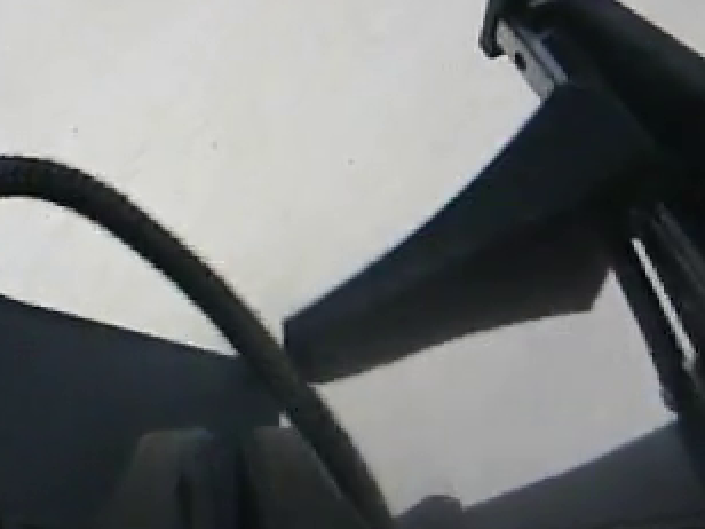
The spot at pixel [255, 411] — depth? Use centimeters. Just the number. 31.8
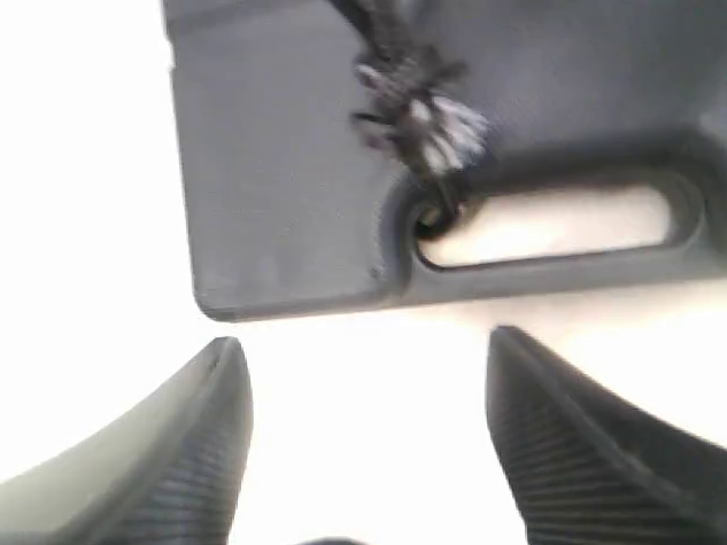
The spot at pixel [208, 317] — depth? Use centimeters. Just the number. 28.4
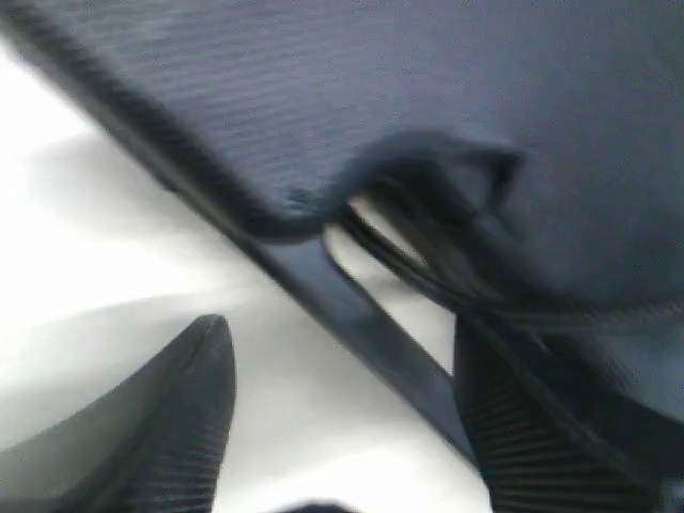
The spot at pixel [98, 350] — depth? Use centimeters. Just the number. 15.0
